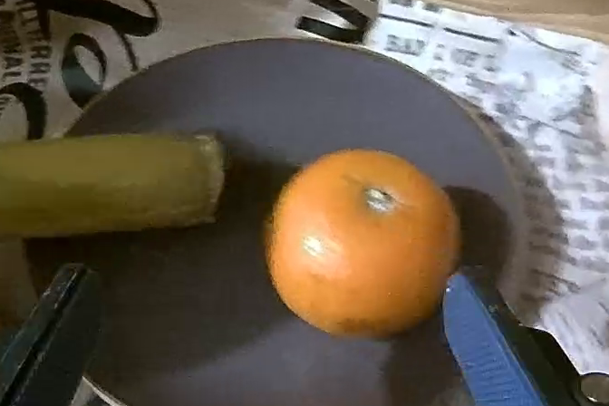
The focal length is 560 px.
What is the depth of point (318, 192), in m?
0.178
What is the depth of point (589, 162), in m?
0.244
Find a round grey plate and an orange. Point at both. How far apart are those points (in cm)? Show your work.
Round grey plate: at (203, 355), depth ≈ 17.8 cm
Orange: at (364, 232), depth ≈ 16.8 cm
Difference across the image ≈ 6.8 cm
Depth difference = 17.8 - 16.8 = 1.0 cm
Straight-line distance = √(difference across the image² + depth difference²) = √(6.8² + 1.0²) = 6.9 cm
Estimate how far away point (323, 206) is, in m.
0.175
